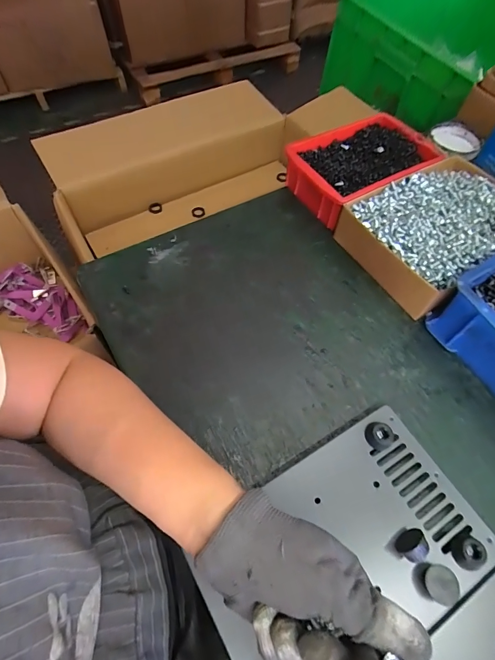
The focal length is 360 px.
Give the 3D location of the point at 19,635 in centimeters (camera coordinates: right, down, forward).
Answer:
(-11.8, 15.7, 18.3)

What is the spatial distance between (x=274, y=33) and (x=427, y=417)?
2533mm

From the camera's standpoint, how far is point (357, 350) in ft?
1.327

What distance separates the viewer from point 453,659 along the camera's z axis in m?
0.261

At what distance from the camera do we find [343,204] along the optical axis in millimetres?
446

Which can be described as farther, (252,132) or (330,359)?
(252,132)

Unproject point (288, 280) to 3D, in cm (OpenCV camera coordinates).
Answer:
(5.2, -6.2, 44.7)

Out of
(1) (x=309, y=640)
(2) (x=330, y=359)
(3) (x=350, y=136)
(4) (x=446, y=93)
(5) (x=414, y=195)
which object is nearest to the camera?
(1) (x=309, y=640)

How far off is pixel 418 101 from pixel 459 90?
0.083 metres

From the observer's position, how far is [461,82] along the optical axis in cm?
74.7

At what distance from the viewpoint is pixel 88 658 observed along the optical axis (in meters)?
0.243

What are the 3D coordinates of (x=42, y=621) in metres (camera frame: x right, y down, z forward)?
(-0.114, 0.162, 0.198)

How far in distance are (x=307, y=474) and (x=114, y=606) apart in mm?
192

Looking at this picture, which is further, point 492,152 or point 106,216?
point 106,216

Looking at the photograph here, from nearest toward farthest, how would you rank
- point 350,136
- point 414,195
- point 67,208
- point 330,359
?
point 330,359
point 414,195
point 350,136
point 67,208

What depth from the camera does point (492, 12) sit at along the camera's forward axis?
41.83 inches

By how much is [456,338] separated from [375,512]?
0.204 m

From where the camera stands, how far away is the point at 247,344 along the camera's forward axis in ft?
1.329

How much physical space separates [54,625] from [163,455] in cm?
10.8

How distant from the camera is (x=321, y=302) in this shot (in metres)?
0.433

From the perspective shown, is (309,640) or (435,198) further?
(435,198)

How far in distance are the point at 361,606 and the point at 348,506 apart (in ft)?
0.427

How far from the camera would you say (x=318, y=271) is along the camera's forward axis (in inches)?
18.03
